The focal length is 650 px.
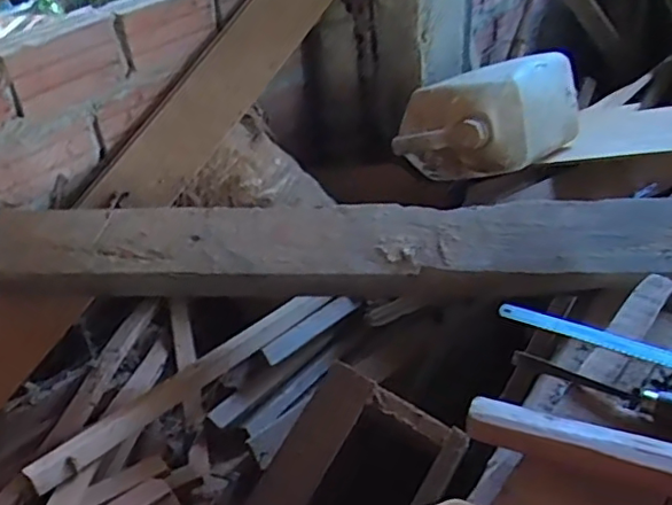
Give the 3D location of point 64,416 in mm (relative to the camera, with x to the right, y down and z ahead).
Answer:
(-374, 226, 892)

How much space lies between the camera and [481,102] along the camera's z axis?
109.3cm

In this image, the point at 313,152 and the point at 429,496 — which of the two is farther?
the point at 313,152

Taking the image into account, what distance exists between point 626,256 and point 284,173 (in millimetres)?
551

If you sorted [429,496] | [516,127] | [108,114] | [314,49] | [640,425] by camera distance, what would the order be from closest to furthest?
1. [640,425]
2. [429,496]
3. [108,114]
4. [516,127]
5. [314,49]

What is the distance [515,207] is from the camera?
2.883 feet

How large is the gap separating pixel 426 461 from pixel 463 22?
0.856 meters

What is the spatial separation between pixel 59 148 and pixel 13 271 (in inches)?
8.29

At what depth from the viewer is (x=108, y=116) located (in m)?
0.999

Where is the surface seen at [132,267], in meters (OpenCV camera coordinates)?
(-0.263, 0.020, 0.834)

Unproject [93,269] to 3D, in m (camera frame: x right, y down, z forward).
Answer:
(-0.312, 0.021, 0.833)

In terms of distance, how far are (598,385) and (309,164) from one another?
786 millimetres

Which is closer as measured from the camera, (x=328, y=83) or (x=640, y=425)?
(x=640, y=425)

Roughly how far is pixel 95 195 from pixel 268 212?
0.298 meters

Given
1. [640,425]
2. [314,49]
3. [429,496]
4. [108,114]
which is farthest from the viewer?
[314,49]

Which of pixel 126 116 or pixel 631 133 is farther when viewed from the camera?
pixel 631 133

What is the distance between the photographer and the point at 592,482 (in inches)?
22.52

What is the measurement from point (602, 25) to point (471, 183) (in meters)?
1.126

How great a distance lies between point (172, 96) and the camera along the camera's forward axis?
1.074 meters

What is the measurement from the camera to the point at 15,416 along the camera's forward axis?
896mm

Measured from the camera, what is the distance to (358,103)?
53.04 inches

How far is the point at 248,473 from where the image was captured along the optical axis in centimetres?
91.9

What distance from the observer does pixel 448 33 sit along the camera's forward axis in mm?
1265
